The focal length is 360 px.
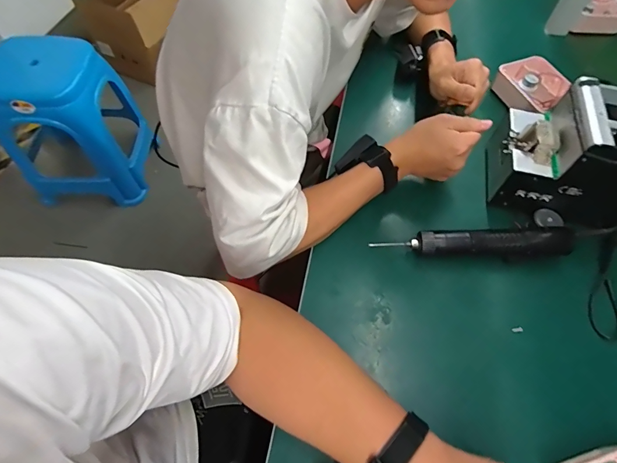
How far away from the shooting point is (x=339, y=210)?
45.8 centimetres

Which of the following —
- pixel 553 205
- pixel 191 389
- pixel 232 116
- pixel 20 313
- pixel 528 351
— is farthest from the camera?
pixel 553 205

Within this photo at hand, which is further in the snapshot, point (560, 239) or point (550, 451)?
point (560, 239)

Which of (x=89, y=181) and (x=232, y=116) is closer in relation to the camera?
(x=232, y=116)

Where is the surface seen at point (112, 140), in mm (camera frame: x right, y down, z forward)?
(-680, -317, 1272)

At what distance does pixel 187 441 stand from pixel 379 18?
30.27 inches

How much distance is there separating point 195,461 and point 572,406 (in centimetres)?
45.5

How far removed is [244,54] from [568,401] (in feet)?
1.62

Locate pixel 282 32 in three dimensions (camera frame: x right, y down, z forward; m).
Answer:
(-0.023, -0.176, 0.315)

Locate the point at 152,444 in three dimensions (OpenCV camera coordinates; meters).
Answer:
(-0.187, 0.256, 0.438)

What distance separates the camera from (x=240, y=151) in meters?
0.36

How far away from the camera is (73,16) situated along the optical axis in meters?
1.63

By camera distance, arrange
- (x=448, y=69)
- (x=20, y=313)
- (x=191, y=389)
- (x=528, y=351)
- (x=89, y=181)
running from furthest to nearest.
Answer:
(x=89, y=181)
(x=448, y=69)
(x=528, y=351)
(x=191, y=389)
(x=20, y=313)

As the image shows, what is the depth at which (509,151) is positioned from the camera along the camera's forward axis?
0.48 metres

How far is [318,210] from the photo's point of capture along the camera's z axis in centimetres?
44.4

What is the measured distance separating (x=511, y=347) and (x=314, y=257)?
26.3cm

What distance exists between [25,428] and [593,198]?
576 mm

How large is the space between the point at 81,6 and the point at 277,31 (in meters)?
1.76

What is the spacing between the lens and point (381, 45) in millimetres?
717

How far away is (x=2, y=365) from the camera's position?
0.530 ft

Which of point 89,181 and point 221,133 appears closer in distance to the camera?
point 221,133

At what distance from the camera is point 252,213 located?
1.253ft

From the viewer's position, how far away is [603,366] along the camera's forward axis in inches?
15.94
